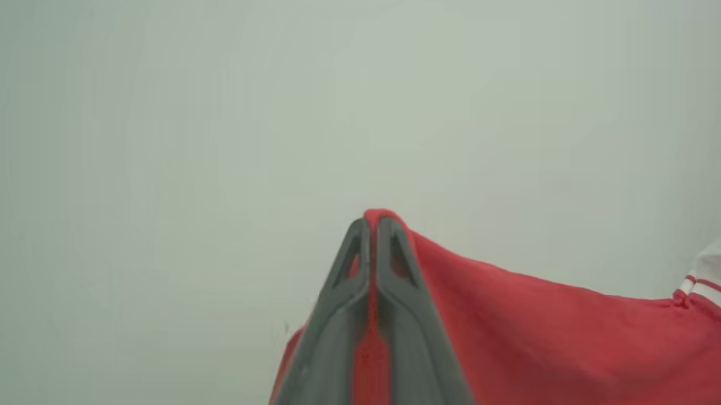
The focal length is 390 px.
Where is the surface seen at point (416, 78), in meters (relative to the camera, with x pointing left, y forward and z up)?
(-0.067, 0.453, 0.149)

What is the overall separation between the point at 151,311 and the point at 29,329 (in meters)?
0.112

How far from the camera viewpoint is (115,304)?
400 mm

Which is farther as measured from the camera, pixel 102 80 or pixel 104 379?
pixel 104 379

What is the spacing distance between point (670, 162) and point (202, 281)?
0.632m

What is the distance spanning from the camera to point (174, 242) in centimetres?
41.2

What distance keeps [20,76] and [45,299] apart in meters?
0.218

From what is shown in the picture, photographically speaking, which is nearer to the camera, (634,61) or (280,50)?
(280,50)

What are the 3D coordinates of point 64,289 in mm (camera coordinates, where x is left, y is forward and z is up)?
(297, 385, -87)

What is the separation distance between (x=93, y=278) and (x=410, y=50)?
0.422 m

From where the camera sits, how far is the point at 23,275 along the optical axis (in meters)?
0.373

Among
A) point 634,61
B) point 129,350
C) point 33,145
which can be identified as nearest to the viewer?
point 33,145

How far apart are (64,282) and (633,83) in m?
0.718

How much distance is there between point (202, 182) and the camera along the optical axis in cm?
41.4

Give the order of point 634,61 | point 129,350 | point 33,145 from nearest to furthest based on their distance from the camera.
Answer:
point 33,145
point 129,350
point 634,61

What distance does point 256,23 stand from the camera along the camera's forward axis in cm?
40.8

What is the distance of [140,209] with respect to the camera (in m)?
0.398

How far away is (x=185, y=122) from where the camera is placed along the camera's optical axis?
0.403 metres

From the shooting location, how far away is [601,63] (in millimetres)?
495

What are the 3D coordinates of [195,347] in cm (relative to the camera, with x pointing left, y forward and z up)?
(18.3, 43.3, -16.1)

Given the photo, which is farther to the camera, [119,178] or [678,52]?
[678,52]

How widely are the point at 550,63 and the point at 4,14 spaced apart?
594 mm

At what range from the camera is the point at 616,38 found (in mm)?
494
